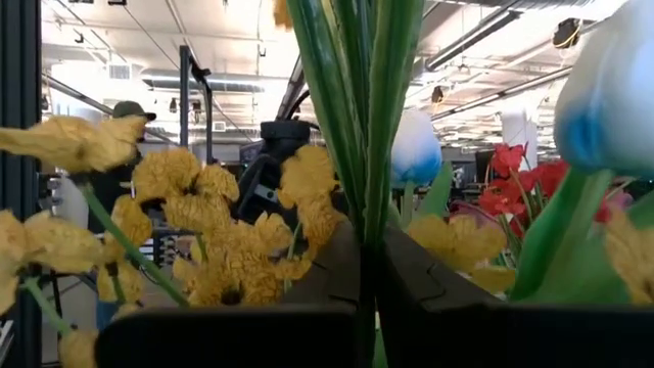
I'd like to know which is nearer the camera: the spot at (180, 187) or the spot at (242, 105). -> The spot at (180, 187)
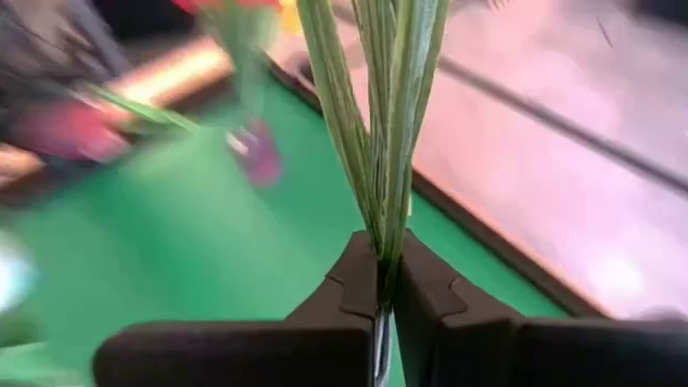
I'd like to know which is nearer the camera: the spot at (649, 89) or the spot at (204, 137). -> The spot at (204, 137)
